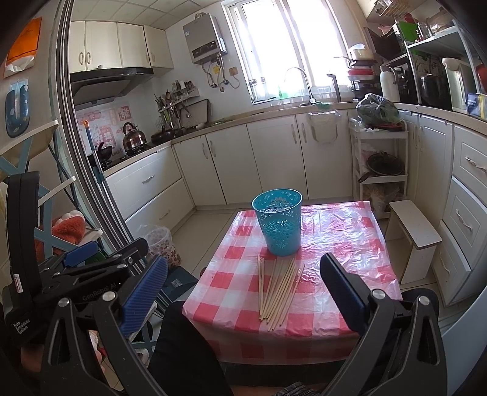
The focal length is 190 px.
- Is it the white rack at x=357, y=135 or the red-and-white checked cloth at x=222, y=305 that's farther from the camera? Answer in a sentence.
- Looking at the white rack at x=357, y=135 and the red-and-white checked cloth at x=222, y=305, the one further back is the white rack.
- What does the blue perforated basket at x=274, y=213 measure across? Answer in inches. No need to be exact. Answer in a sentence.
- Measured across, the blue perforated basket at x=274, y=213 comes to 4 in.
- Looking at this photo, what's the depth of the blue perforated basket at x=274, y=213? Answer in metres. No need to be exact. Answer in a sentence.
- The range from the camera to the blue perforated basket at x=274, y=213 is 0.44 m.
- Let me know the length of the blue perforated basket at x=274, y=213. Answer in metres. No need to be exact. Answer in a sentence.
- The actual length of the blue perforated basket at x=274, y=213 is close to 0.19 m.
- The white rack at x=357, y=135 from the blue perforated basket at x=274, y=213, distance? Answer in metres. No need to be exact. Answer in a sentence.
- Going straight from the white rack at x=357, y=135 to the blue perforated basket at x=274, y=213 covers 0.82 m.
